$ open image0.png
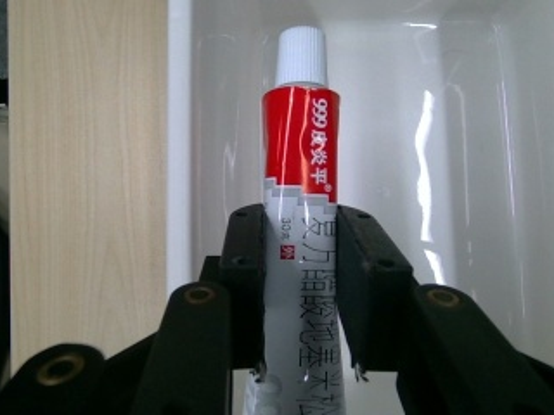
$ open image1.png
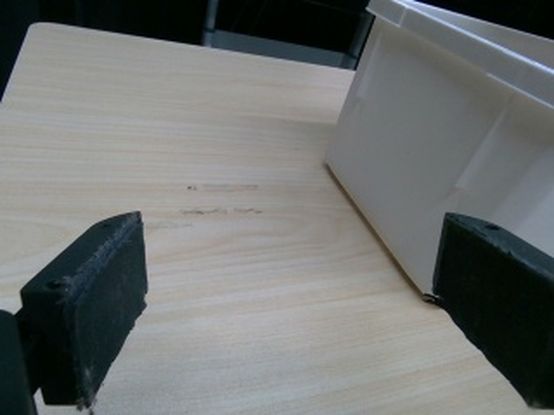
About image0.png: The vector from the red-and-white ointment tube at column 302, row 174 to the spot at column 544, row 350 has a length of 21.8 centimeters.
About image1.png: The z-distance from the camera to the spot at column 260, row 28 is 147.9 centimeters.
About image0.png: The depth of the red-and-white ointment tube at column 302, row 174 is 10.0 centimeters.
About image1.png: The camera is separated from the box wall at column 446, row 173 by 20.4 centimeters.
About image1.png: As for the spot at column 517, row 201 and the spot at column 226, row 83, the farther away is the spot at column 226, row 83.
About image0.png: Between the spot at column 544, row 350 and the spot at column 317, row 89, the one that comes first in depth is the spot at column 317, row 89.
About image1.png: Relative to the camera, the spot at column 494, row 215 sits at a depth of 18.3 centimeters.
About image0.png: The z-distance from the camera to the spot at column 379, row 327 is 7.7 centimeters.
